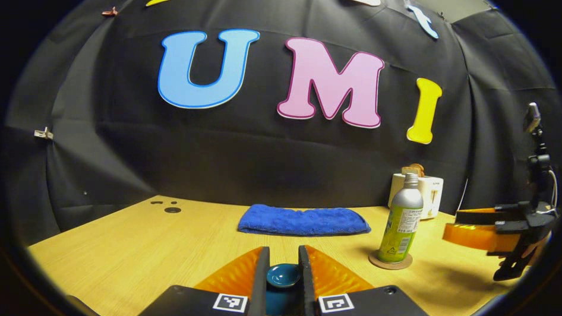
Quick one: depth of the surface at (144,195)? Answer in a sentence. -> The range from the camera to the surface at (144,195) is 22.5 in.
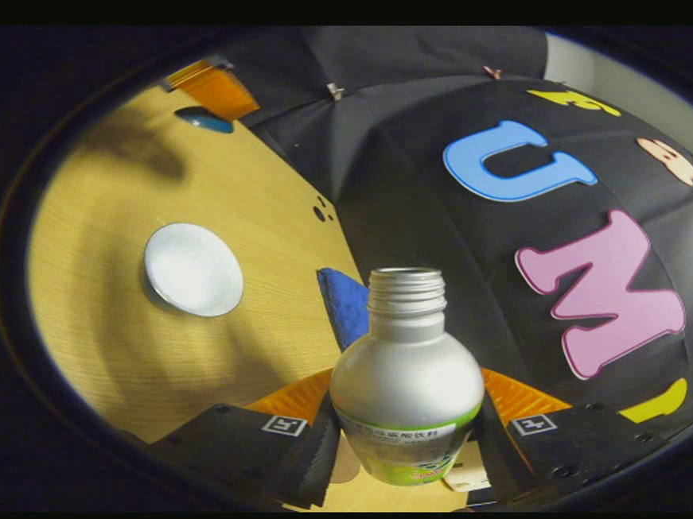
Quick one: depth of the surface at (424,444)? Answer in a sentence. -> The range from the camera to the surface at (424,444) is 2.7 in.
